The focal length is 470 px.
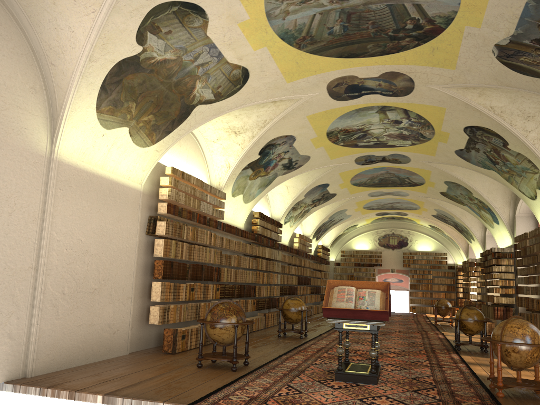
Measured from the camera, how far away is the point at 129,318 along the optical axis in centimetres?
1138

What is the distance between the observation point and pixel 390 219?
38548 millimetres

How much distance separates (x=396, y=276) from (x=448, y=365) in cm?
2837

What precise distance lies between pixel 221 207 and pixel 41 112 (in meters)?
7.55

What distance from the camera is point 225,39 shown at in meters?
10.0

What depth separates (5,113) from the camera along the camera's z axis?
26.1 feet

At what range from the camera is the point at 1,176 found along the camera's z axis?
789 cm

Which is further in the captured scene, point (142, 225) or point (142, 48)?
point (142, 225)

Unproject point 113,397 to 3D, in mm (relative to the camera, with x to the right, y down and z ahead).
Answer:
(-2444, 2900, 7309)

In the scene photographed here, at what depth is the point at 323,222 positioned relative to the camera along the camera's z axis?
31304 mm

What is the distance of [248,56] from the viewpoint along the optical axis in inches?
428

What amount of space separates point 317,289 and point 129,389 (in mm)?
25943

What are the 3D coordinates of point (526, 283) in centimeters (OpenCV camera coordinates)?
(818, 229, 1494)

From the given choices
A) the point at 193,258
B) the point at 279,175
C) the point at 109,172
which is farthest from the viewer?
the point at 279,175

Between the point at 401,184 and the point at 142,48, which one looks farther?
the point at 401,184

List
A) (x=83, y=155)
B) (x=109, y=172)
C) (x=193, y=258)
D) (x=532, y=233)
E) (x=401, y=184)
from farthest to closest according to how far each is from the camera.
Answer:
(x=401, y=184) → (x=532, y=233) → (x=193, y=258) → (x=109, y=172) → (x=83, y=155)

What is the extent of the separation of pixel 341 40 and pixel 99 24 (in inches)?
213

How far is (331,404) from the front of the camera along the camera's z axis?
7.28 m

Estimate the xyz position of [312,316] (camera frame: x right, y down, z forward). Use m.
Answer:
(2.51, 6.20, 27.67)

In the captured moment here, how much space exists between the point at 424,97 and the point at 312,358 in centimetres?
798

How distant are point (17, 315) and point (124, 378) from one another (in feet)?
7.18

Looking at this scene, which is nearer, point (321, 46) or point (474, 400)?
point (474, 400)

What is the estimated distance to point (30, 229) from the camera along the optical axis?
334 inches
